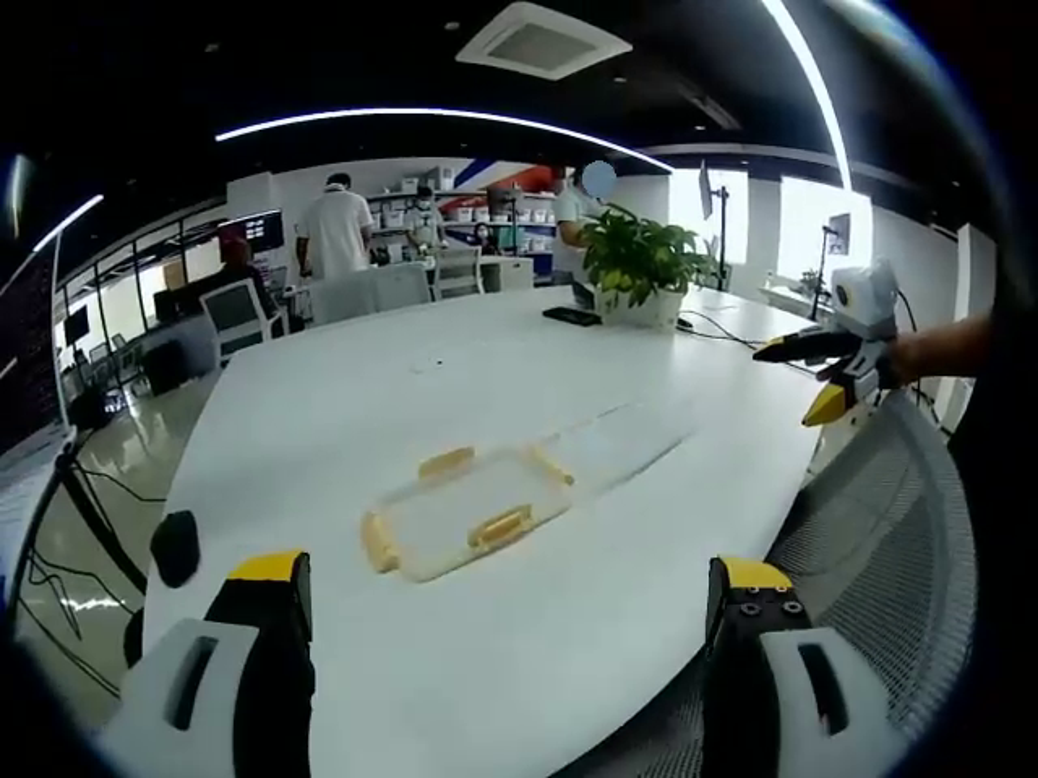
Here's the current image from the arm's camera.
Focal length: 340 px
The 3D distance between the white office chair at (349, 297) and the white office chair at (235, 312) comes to 1.437 m.
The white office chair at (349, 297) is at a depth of 1.068 m.
